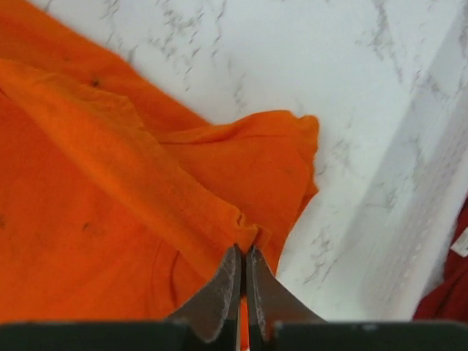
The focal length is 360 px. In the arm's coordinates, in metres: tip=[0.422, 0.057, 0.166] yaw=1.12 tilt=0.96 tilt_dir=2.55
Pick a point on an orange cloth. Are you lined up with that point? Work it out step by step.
Orange cloth: at (114, 215)
Spot straight below the gripper: (208, 248)
Offset right in the picture ≈ -0.074 m
Offset up in the picture ≈ 0.027 m
Picture right, in the arm's axes = (cos(yaw), sin(yaw)) = (cos(1.12), sin(1.12)) = (0.436, 0.900)
Picture up, in the arm's axes = (-sin(yaw), cos(yaw)) = (-0.900, 0.436)
Move = offset right × picture right + offset up × picture up = -0.074 × (0.436, 0.900) + 0.027 × (-0.900, 0.436) = (-0.057, -0.055) m
Goal = tip + move = (0.422, 0.057) + (-0.057, -0.055) = (0.365, 0.002) m
Distance to move = √((-0.057)² + (-0.055)²) = 0.079 m
Lined up (within 0.02 m)? 0.079 ≥ 0.02, so no
